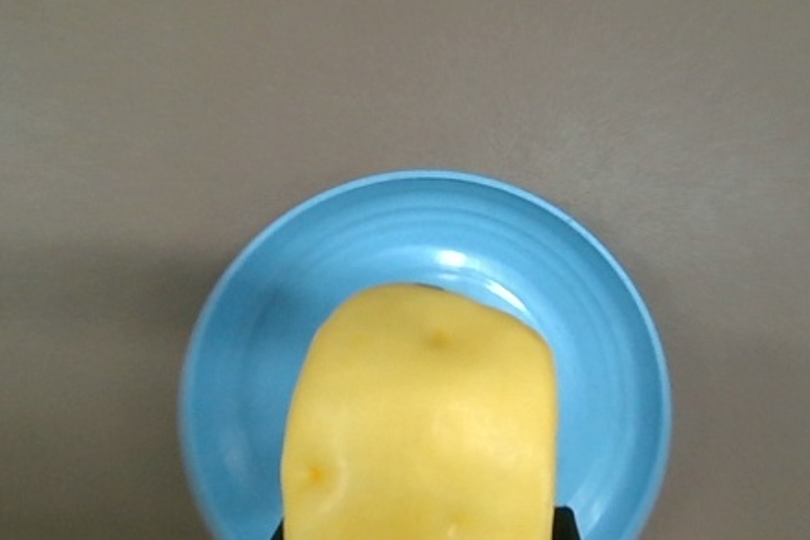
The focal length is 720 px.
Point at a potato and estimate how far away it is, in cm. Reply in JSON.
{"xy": [415, 448], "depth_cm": 12.6}
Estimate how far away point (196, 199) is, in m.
0.304
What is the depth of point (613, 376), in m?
0.296
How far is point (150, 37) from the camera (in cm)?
30.0
